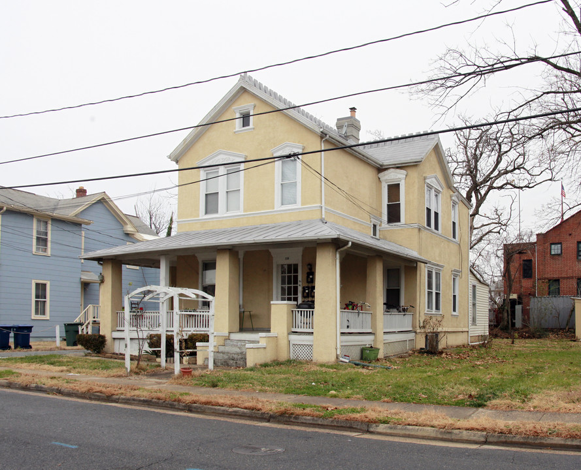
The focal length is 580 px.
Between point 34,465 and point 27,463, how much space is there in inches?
6.0

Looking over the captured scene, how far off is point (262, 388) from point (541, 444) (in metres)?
6.05

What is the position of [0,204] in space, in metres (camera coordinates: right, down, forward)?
(-13.60, -1.42, 27.25)

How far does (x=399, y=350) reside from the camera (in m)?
20.5

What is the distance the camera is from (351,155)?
20703mm

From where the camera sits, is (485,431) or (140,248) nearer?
(485,431)

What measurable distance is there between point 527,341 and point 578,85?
63.6 feet

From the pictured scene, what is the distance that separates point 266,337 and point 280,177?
18.6ft

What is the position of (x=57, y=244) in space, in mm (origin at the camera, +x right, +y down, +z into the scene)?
(-12026, 490, 30062)

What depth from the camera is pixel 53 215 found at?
2939 centimetres

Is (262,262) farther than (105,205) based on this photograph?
No

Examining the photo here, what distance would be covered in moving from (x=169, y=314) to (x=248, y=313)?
2757 millimetres

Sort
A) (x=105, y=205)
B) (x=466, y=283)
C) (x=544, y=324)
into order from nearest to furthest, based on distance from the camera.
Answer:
(x=466, y=283) < (x=105, y=205) < (x=544, y=324)

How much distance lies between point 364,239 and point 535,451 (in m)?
10.7

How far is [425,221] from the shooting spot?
23031 mm

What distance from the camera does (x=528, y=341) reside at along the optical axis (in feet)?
110

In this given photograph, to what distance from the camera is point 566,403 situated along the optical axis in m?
10.0

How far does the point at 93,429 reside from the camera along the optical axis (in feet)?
28.2

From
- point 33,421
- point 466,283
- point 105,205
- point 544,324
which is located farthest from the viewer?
point 544,324

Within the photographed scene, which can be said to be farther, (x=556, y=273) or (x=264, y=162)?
(x=556, y=273)

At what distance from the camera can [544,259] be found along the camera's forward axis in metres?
46.5

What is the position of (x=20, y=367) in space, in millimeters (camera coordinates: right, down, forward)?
(-7578, 3734, 16328)

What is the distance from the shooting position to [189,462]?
22.1ft
